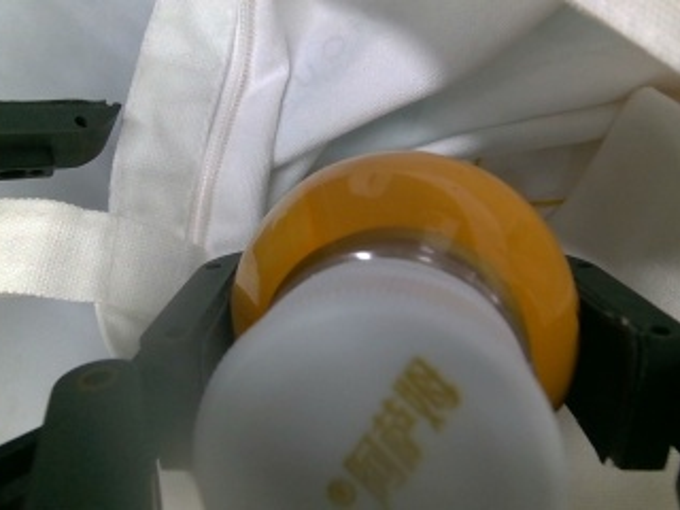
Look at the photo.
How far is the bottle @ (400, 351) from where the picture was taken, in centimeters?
Approx. 5.3 centimeters
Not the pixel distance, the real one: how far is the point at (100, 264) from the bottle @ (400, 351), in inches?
Approx. 3.4 inches
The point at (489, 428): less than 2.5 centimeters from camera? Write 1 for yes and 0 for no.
0
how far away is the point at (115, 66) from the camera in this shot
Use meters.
Approx. 0.210 meters
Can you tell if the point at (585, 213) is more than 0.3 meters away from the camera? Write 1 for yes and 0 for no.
0
